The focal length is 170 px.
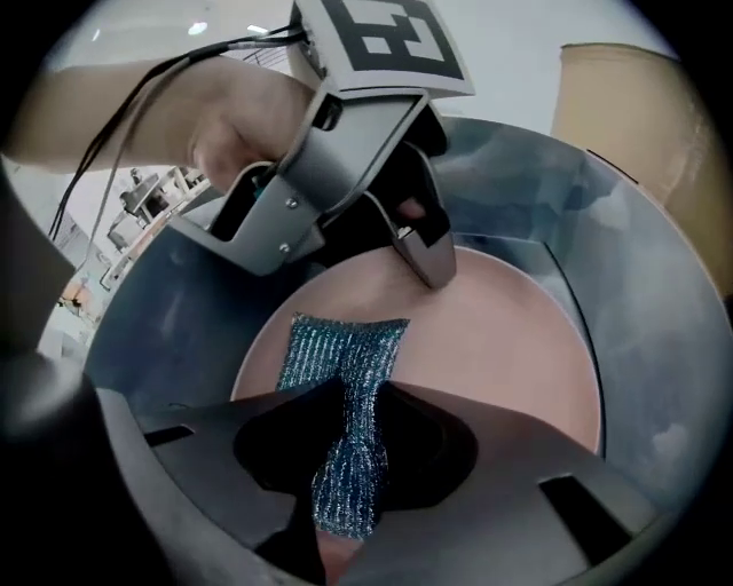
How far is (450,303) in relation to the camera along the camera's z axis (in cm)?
13.3

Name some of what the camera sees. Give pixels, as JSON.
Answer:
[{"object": "scrubber", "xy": [343, 342]}, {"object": "pink plate", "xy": [504, 342]}]

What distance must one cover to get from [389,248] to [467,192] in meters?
0.110

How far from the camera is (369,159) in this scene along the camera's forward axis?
61mm

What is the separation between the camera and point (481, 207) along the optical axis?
0.156 m

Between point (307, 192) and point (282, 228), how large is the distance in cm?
2.6

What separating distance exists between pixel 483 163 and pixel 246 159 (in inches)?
7.54

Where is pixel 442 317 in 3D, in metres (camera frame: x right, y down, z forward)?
(0.063, 0.020, 0.134)

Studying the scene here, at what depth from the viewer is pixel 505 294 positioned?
0.117 m

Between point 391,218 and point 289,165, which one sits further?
point 391,218

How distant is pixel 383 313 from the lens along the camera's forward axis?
0.461 feet

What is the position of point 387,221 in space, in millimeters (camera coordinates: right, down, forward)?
(14, -43, 99)

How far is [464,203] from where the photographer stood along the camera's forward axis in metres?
0.156

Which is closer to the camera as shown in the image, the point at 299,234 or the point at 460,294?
the point at 299,234

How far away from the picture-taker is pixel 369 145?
5.8 cm

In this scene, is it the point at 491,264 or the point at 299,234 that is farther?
the point at 491,264

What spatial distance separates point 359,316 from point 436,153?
123 millimetres

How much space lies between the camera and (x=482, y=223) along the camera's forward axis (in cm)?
17.1
